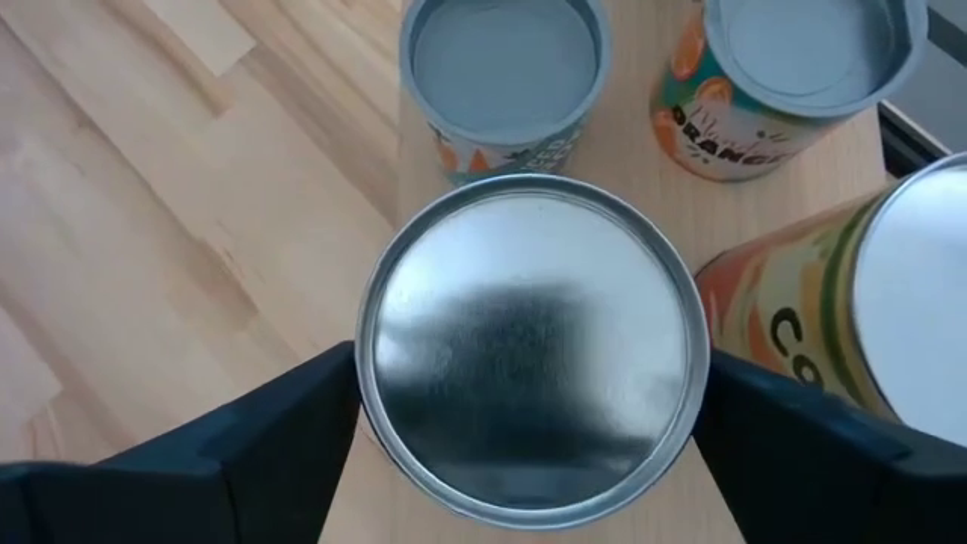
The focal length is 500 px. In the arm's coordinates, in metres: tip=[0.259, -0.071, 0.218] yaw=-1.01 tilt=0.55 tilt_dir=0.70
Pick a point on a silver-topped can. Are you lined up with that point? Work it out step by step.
Silver-topped can: at (532, 337)
Spot straight below the gripper: (527, 358)
Error right in the image ≈ 0.001 m
Error up in the image ≈ 0.004 m
Image right, in the arm's axes = (cos(yaw), sin(yaw)) = (cos(-1.01), sin(-1.01)) = (0.532, -0.847)
Image up, in the arm's axes = (-sin(yaw), cos(yaw)) = (0.847, 0.532)
Move = error right × image right + error up × image up = 0.001 × (0.532, -0.847) + 0.004 × (0.847, 0.532) = (0.004, 0.001) m
New position = tip + move = (0.259, -0.071) + (0.004, 0.001) = (0.263, -0.070) m
Length of the move = √(0.004² + 0.001²) = 0.004 m
Lined up (within 0.02 m)? 0.004 < 0.02, so yes
